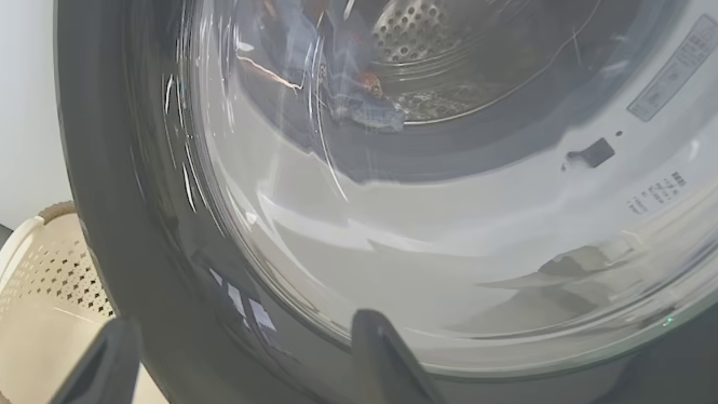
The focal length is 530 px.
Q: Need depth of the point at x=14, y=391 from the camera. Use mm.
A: 454
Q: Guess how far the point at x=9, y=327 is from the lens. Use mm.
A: 480
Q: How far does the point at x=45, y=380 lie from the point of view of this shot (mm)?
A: 476
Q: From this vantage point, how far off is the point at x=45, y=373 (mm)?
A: 483
